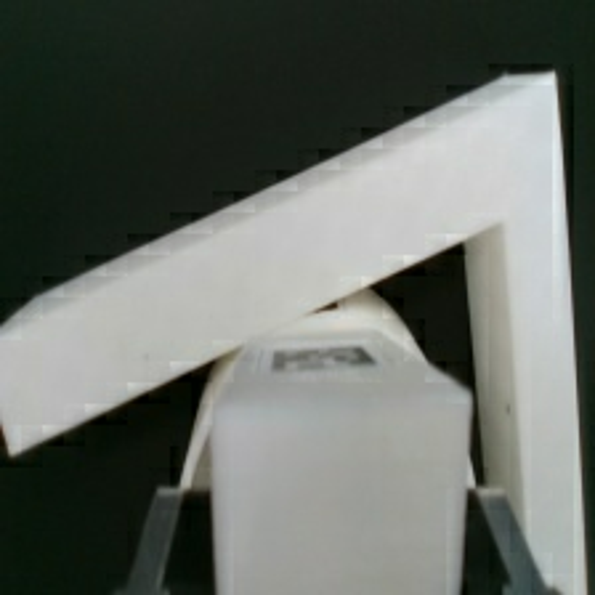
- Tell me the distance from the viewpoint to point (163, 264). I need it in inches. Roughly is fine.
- About 5 in
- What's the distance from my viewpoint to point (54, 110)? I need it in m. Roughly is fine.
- About 0.14 m
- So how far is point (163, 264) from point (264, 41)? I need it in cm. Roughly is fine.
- About 6 cm
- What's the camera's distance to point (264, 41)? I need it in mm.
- About 143 mm
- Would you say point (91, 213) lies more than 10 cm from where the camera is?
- Yep
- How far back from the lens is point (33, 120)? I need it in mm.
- About 140 mm
